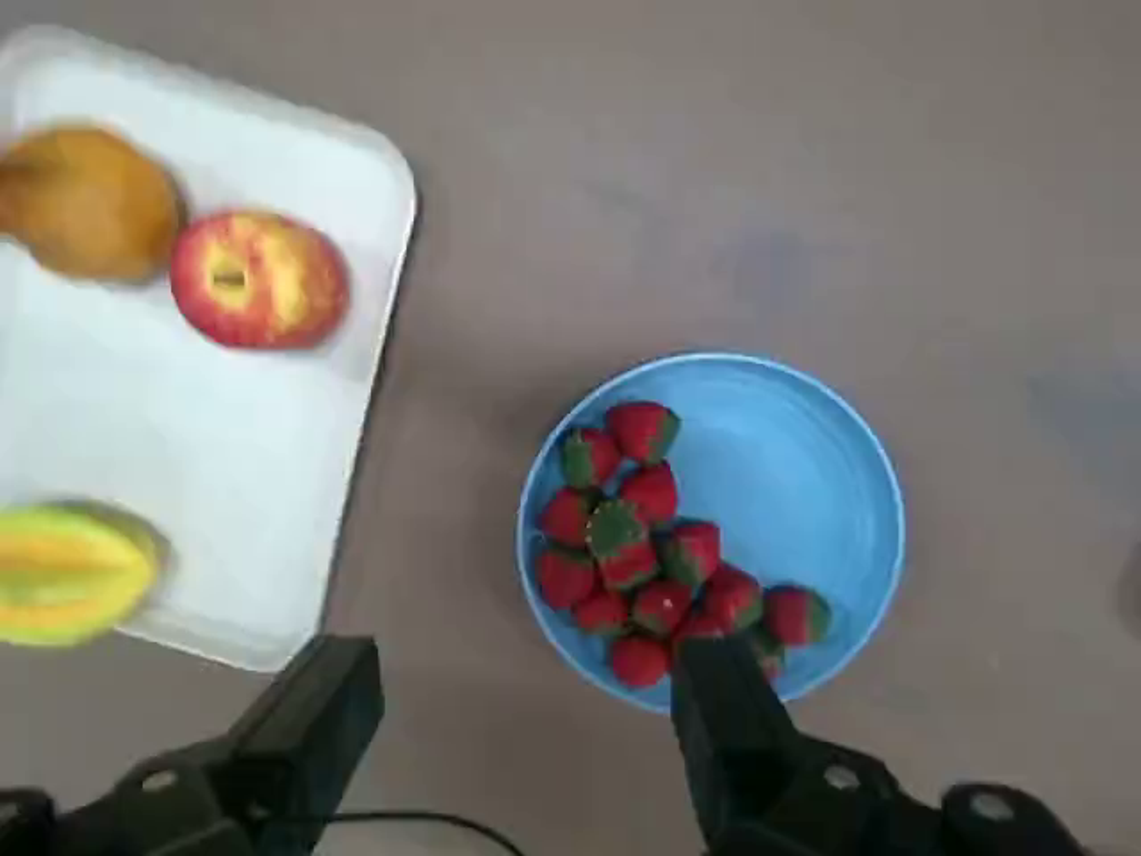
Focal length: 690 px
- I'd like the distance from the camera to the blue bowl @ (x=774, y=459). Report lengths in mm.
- about 367 millimeters
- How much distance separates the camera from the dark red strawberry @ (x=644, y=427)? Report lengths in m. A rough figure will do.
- about 0.34 meters
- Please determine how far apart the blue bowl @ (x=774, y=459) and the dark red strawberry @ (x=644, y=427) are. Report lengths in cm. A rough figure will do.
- about 8 centimeters
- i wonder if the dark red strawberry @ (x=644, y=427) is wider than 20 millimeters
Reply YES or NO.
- YES
